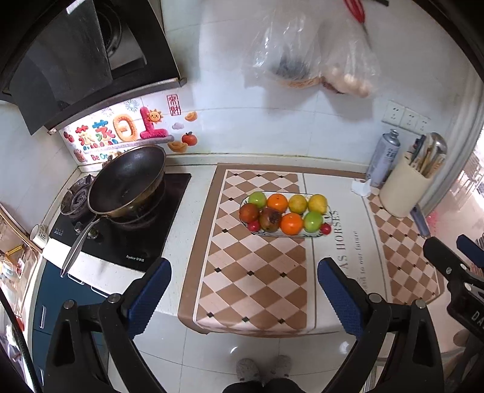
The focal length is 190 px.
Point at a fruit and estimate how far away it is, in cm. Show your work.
Pixel: (287, 218)
Opposite edges: (291, 212), (291, 235)
Size in pixels = 235 − 212 = 23 px
Real size ≈ 6.0 cm
Depth = focal length × real size / size in pixels = 190 × 6.0 / 23 = 49.6 cm
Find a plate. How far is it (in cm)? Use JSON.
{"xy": [328, 215], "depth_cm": 51.1}
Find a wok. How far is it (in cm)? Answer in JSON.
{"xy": [127, 181], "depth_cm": 58.0}
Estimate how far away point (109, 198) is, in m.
0.516
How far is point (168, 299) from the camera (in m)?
0.396
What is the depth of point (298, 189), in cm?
61.3
